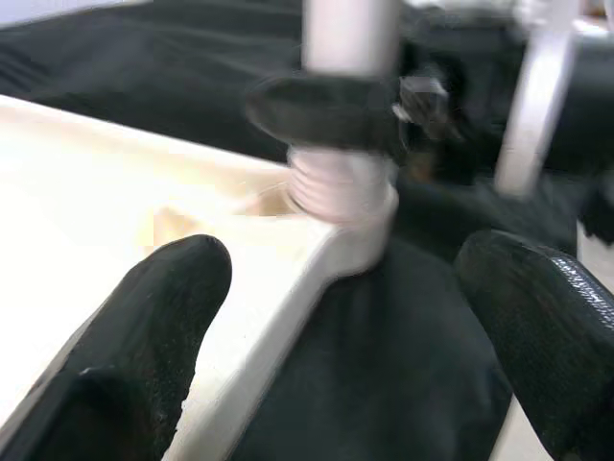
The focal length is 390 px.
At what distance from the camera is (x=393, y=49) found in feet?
0.42

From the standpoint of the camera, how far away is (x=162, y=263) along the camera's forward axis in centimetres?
7.5

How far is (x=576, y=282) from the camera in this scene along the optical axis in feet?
0.22

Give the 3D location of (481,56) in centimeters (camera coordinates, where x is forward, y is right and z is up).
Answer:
(11.2, 5.0, 5.1)

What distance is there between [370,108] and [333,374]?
0.367 ft

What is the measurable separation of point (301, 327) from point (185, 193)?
0.09 m

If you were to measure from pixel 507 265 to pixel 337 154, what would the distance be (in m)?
0.09

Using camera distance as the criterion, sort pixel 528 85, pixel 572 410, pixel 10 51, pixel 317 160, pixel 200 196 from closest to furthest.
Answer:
pixel 572 410 < pixel 528 85 < pixel 317 160 < pixel 200 196 < pixel 10 51

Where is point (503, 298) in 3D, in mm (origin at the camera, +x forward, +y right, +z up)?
(80, 40, -14)

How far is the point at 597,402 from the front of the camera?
0.189 feet

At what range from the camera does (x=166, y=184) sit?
20.3 cm

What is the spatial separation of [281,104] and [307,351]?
106 mm

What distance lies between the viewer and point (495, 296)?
3.27 inches

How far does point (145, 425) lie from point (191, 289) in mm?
25

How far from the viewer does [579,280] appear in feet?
0.22

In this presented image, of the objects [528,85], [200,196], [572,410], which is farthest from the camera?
[200,196]

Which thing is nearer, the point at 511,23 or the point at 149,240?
the point at 511,23

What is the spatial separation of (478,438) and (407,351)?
4.4cm

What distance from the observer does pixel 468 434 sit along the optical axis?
15.7 cm

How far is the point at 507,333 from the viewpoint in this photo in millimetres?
79

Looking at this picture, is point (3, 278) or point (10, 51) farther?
point (10, 51)

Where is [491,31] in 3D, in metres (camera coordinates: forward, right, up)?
(0.112, 0.053, 0.058)

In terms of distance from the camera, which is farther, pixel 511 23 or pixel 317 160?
pixel 317 160
